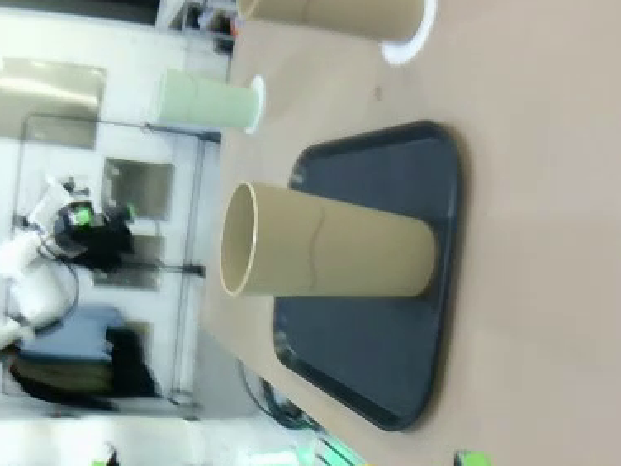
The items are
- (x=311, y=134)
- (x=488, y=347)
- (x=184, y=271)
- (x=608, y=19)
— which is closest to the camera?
(x=608, y=19)

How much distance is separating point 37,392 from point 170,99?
329.5 cm

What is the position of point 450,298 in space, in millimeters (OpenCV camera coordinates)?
(108, 49, 454)

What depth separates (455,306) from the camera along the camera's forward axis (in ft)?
1.468

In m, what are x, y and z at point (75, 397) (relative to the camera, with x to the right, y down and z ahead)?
(-1.571, 1.075, 3.676)

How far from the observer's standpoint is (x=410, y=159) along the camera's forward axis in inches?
20.60

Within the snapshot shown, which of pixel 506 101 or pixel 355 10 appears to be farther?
pixel 355 10

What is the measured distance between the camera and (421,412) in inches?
17.84

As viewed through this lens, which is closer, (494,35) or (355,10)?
(494,35)

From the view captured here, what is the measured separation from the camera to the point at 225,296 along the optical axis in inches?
39.03

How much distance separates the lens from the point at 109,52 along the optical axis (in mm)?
4015

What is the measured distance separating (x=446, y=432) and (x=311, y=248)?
0.574ft

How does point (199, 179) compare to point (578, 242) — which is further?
point (199, 179)

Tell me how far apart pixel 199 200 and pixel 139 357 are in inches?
46.93

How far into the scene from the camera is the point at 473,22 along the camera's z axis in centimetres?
46.1

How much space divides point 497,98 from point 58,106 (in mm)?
3988

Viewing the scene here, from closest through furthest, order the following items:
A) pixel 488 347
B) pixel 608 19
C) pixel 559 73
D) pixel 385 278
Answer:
pixel 608 19 < pixel 559 73 < pixel 488 347 < pixel 385 278

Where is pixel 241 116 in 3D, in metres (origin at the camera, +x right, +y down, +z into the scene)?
(-0.109, -0.189, 0.953)

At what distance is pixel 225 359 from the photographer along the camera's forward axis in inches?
147.82

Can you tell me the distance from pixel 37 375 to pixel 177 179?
5.460 feet

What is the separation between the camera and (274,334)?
735mm

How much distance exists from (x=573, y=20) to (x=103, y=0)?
4457mm

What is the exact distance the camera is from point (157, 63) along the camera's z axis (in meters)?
4.134
